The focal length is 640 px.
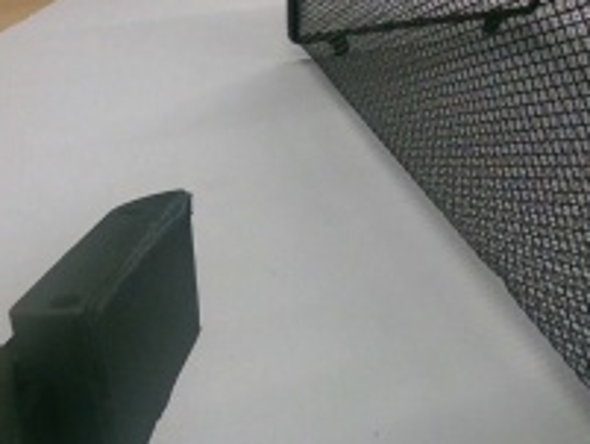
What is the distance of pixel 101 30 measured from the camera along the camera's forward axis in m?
0.420

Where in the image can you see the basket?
(559, 122)

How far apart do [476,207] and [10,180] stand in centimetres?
20.0

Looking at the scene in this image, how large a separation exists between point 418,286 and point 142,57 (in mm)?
236

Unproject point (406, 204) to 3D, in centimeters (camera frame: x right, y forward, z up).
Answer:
(4.8, 27.0, 0.7)

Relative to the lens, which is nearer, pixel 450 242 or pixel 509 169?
pixel 450 242

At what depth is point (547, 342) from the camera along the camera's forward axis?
207 millimetres

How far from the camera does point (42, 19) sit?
17.14 inches

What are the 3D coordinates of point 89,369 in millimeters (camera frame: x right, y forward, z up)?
(-23, 75, -17)

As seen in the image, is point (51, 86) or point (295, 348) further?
point (51, 86)

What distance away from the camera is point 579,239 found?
9.77 inches

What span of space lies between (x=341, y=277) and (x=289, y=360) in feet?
0.141

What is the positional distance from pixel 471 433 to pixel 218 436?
0.074m

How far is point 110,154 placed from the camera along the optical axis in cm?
30.4

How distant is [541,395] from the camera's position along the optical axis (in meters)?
0.190

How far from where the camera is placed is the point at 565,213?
262mm

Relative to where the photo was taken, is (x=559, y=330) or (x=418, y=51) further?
(x=418, y=51)

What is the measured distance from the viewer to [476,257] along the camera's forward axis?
24.3 centimetres
